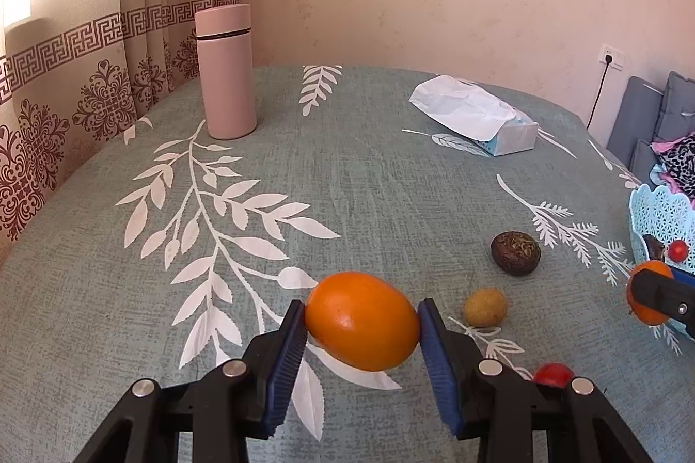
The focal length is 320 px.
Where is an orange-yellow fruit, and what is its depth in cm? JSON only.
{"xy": [358, 317], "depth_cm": 10.2}
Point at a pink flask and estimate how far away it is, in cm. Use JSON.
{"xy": [223, 28], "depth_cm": 26.5}
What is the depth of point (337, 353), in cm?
10.6
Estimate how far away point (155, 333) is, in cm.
16.1
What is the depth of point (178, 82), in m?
0.59
